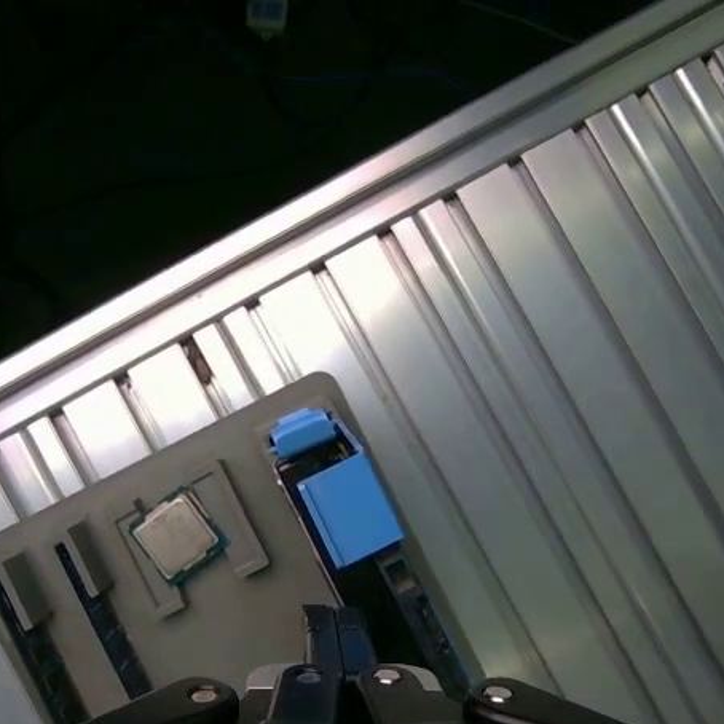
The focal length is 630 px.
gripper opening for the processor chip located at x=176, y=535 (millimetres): 33
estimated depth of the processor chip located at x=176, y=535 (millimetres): 311
